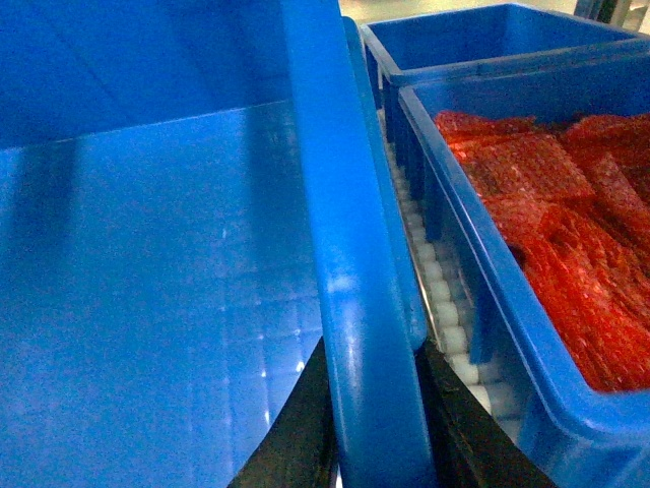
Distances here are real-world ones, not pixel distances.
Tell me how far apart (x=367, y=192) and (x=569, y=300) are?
29.7 cm

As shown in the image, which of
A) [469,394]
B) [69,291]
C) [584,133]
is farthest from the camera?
[584,133]

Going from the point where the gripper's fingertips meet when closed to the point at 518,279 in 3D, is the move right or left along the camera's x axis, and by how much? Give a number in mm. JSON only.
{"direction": "right", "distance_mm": 102}

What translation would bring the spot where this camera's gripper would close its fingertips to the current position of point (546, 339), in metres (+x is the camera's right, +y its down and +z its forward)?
(0.099, 0.020, 0.103)

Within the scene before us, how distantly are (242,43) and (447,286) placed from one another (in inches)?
10.70

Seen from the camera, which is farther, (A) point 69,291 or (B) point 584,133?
(B) point 584,133

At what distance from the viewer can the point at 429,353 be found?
0.292ft

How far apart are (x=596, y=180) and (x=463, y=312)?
0.818 feet

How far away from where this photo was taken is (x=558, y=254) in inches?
13.91

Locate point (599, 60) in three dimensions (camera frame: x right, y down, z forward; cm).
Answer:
(35.5, -25.7, 53.8)

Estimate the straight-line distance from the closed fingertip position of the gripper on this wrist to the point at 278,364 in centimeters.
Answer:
14.3

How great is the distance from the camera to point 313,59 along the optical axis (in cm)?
9.9

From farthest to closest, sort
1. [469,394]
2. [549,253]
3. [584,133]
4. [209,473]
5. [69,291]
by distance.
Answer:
[584,133]
[549,253]
[69,291]
[209,473]
[469,394]

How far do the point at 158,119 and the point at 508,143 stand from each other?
0.395 meters

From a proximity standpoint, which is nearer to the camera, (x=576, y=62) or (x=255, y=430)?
(x=255, y=430)

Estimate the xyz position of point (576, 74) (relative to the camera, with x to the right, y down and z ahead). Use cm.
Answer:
(32.9, -24.1, 54.5)

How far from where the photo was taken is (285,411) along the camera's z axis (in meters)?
0.071

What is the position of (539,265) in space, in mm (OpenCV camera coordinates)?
(176, 10, 344)

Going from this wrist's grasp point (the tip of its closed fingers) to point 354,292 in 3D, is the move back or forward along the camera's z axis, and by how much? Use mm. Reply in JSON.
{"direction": "back", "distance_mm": 26}

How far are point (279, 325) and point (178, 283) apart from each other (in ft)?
0.237

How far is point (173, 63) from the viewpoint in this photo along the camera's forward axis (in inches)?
10.23

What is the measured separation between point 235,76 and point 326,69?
0.206 meters

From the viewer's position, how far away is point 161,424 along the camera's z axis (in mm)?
222

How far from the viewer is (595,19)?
0.758 metres

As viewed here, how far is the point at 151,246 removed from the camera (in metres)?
0.267

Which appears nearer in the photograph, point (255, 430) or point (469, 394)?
point (469, 394)

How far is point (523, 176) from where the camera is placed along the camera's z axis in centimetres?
45.1
